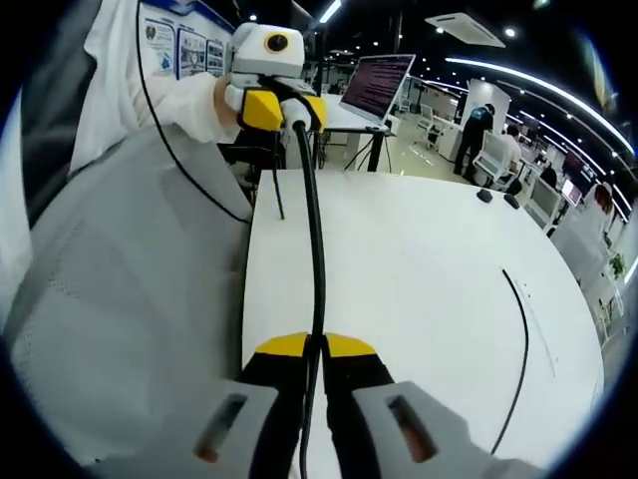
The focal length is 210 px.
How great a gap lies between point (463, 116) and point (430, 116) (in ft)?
5.699

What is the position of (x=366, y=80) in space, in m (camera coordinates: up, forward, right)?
(0.539, 0.542, 0.158)

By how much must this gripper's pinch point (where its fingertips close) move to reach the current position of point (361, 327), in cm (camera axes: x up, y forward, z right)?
(-5.3, 13.3, 5.2)

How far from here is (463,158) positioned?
265.8 centimetres

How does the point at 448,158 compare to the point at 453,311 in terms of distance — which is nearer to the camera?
the point at 453,311

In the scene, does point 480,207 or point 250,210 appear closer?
point 250,210

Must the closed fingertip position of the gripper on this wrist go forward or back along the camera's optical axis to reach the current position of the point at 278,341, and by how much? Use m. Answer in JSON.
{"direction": "back", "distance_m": 0.031}

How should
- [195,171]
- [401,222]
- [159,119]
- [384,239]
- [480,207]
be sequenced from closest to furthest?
[159,119] → [195,171] → [384,239] → [401,222] → [480,207]

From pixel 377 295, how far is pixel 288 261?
147 millimetres

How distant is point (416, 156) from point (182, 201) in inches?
150.10

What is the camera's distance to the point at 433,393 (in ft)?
0.608

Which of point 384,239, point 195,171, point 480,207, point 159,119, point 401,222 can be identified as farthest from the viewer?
point 480,207

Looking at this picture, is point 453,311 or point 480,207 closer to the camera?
point 453,311

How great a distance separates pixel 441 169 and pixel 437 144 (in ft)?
3.846

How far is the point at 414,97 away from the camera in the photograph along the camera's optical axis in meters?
4.419

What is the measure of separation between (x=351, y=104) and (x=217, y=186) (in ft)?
1.885

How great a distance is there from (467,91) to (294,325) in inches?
266.75

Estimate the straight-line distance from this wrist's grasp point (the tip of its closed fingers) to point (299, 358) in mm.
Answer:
48

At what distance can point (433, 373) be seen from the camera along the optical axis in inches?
8.13

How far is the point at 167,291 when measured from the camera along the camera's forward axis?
183 mm

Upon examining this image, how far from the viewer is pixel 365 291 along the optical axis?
0.991ft

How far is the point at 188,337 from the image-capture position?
18.6 cm

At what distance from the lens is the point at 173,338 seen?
166 millimetres

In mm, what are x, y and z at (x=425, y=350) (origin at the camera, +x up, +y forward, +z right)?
(-149, 232, 144)

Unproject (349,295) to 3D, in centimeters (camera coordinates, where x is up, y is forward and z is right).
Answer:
(-7.9, 29.5, 4.4)

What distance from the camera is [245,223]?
38.9cm

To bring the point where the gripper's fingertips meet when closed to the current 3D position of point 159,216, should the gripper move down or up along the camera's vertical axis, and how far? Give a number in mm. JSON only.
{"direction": "up", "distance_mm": 91}
